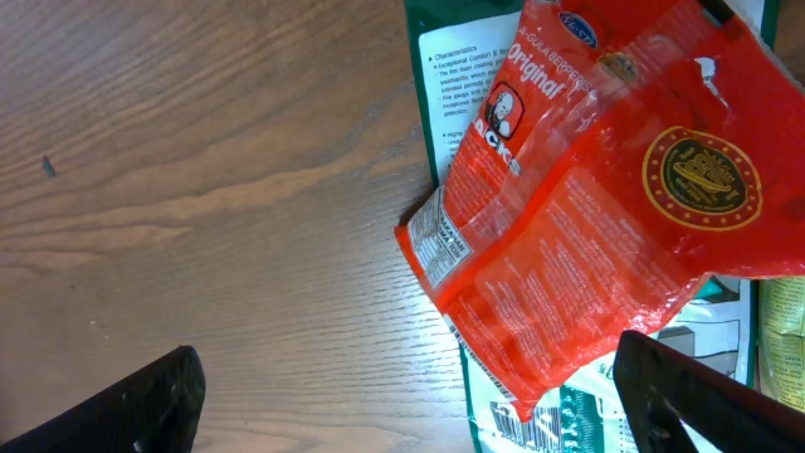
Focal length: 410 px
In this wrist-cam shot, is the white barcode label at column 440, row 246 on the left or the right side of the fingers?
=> Pretty sure it's right.
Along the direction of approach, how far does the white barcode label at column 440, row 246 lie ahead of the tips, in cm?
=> Roughly 7.5 cm ahead of the tips.
